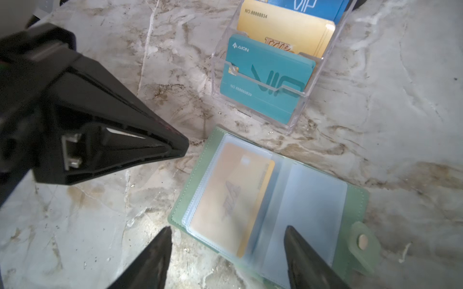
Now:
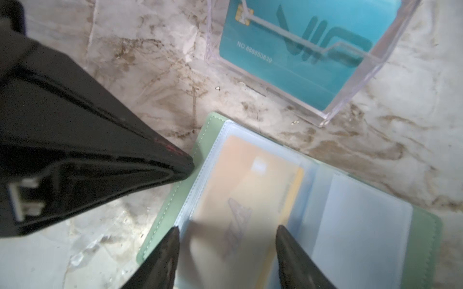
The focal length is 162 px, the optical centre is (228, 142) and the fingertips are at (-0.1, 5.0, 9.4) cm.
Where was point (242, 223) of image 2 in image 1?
[234, 196]
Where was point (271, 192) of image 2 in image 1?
[253, 176]
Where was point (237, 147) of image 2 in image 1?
[231, 149]
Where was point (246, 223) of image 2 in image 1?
[237, 196]
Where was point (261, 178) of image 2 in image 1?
[246, 167]
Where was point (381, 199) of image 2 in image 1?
[325, 179]
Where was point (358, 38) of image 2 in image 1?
[297, 81]
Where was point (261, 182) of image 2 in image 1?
[246, 170]
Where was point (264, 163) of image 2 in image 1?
[248, 158]
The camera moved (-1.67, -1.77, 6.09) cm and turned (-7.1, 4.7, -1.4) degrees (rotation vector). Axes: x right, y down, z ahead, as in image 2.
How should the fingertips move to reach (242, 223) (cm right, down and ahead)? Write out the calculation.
In image 1: (234, 196)
Lens distortion: small
Corrected for the turn = (234, 196) rotated by (7.1, -4.7, 1.4) degrees = (220, 174)
Shift in y = 174 − 223 = -49 px
Pixels from centre = 174 − 142 = 32 px
Depth = (focal length × move down − pixels from centre × move ahead) / shift = (162 × (-1.77) − 32 × 6.09) / (-49) = (-286.74 − 194.88) / (-49) = -481.62 / (-49) = 9.8 cm
Right of the camera ≈ 0.9 cm
Down from the camera ≈ 4.6 cm
Offset = (right, down, depth) − fingertips = (0.9, 4.6, 9.8) − (-0.1, 5.0, 9.4) = (1.0, -0.4, 0.4) cm
If I closed now, would that point be between the fingertips? maybe
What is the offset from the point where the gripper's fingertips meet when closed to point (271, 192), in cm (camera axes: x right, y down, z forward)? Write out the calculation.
In image 1: (253, 176)
Lens distortion: small
Corrected for the turn = (253, 176) rotated by (7.1, -4.7, 1.4) degrees = (239, 156)
Shift in y = 156 − 192 = -36 px
Pixels from centre = 156 − 142 = 14 px
Depth = (focal length × move down − pixels from centre × move ahead) / shift = (162 × (-1.77) − 14 × 6.09) / (-36) = (-286.74 − 85.26) / (-36) = -372 / (-36) = 10.3 cm
Right of the camera ≈ 2.7 cm
Down from the camera ≈ 3.0 cm
Offset = (right, down, depth) − fingertips = (2.7, 3.0, 10.3) − (-0.1, 5.0, 9.4) = (2.8, -2.0, 0.9) cm
If I closed now, would that point be between the fingertips? no
